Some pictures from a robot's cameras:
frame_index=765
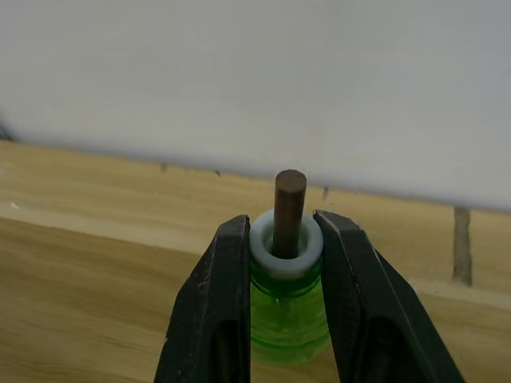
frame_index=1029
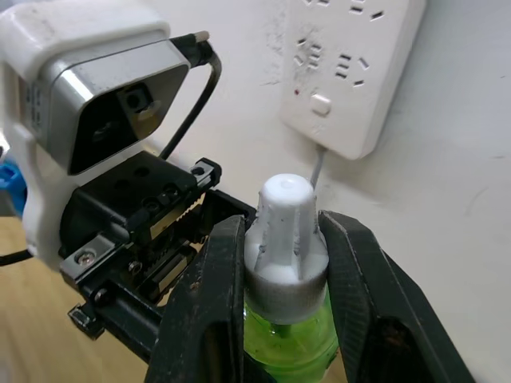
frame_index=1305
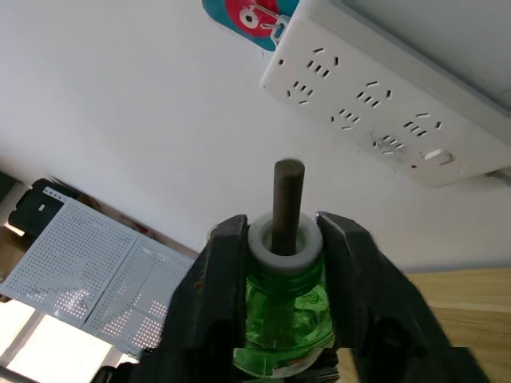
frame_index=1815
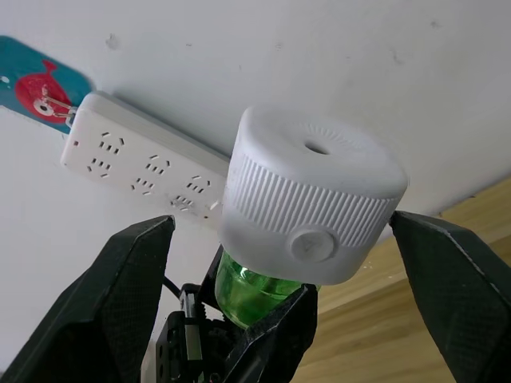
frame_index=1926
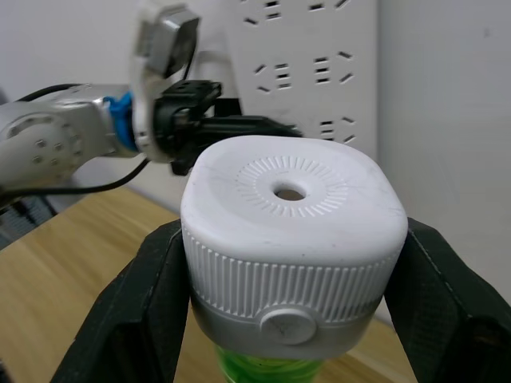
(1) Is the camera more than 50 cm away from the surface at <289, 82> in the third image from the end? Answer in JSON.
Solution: {"estimate": false}
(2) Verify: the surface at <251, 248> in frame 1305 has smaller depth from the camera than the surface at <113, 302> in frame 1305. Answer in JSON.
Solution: {"estimate": true}
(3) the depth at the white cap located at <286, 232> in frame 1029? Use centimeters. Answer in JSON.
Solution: {"estimate_cm": 8.0}
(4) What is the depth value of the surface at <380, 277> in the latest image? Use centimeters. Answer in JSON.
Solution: {"estimate_cm": 7.1}
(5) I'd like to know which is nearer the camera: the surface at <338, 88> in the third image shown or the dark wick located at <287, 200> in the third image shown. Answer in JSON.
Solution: {"estimate": "dark wick located at <287, 200> in the third image shown"}
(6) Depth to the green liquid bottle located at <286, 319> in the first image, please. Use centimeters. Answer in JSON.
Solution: {"estimate_cm": 9.4}
